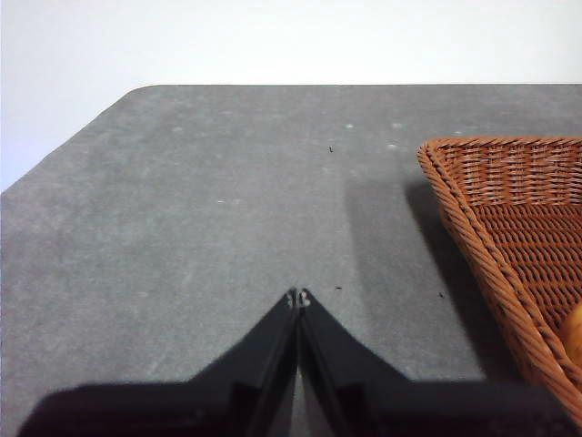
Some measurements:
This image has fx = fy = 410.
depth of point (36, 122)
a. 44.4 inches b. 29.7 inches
b

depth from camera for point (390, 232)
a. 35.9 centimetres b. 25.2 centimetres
a

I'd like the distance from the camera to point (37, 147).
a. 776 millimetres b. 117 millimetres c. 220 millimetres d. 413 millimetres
a

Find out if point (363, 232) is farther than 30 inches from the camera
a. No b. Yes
a

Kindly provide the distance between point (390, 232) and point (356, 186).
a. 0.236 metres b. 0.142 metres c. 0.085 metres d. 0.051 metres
c

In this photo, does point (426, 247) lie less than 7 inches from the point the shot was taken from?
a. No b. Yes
a

